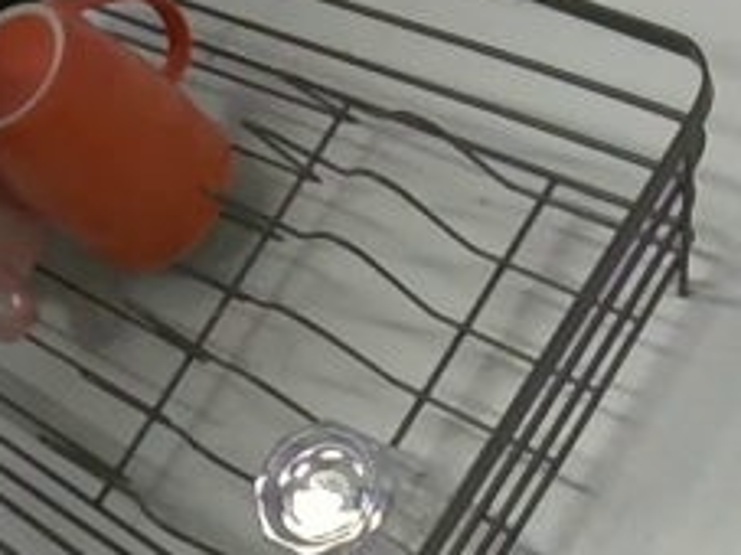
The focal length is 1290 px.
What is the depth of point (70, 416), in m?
0.593
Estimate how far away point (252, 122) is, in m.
0.607
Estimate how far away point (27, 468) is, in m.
0.593
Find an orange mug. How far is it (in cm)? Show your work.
Location: (93, 132)
Edges: (47, 2), (141, 270)
Size in the image = sqrt((141 - 47)^2 + (270 - 2)^2) = 284 px
True size: about 11.7 cm
Distance = focal length * true size / size in the image = 1290 * 11.7 / 284 = 53.1 cm
